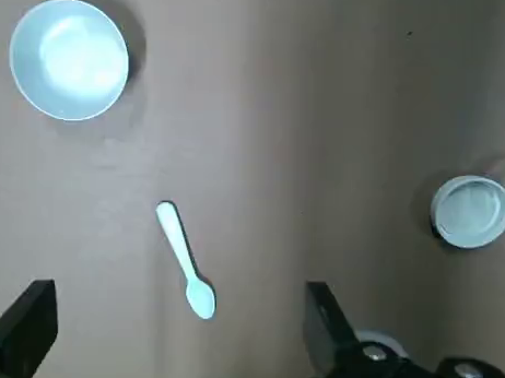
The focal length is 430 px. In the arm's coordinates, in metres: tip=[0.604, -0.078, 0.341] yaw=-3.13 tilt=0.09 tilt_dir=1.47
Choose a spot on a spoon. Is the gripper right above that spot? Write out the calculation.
Spoon: pixel (199, 293)
Where the gripper would land: (205, 132)
Gap right in the picture: about -0.010 m
Gap up in the picture: about -0.202 m
Picture right, in the arm's axes = (cos(yaw), sin(yaw)) = (cos(-3.13), sin(-3.13)) = (-1.000, -0.012)
Picture up, in the arm's axes = (-sin(yaw), cos(yaw)) = (0.012, -1.000)
Move = gap right * picture right + gap up * picture up = -0.010 * (-1.000, -0.012) + (-0.202) * (0.012, -1.000) = (0.008, 0.202) m
Target = tip + move = (0.604, -0.078) + (0.008, 0.202) = (0.612, 0.124) m
Distance to move = sqrt(0.008^2 + 0.202^2) = 0.202 m
Lined up (within 0.02 m)? 0.202 >= 0.02, so no
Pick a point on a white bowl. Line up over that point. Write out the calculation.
White bowl: pixel (68, 52)
Where the gripper would land: (205, 132)
Gap right in the picture: about -0.148 m
Gap up in the picture: about 0.089 m
Picture right, in the arm's axes = (cos(yaw), sin(yaw)) = (cos(-3.13), sin(-3.13)) = (-1.000, -0.012)
Picture up, in the arm's axes = (-sin(yaw), cos(yaw)) = (0.012, -1.000)
Move = gap right * picture right + gap up * picture up = -0.148 * (-1.000, -0.012) + 0.089 * (0.012, -1.000) = (0.149, -0.087) m
Target = tip + move = (0.604, -0.078) + (0.149, -0.087) = (0.753, -0.165) m
Distance to move = sqrt(0.149^2 + (-0.087)^2) = 0.173 m
Lined up before moving (within 0.02 m)? 0.173 >= 0.02, so no
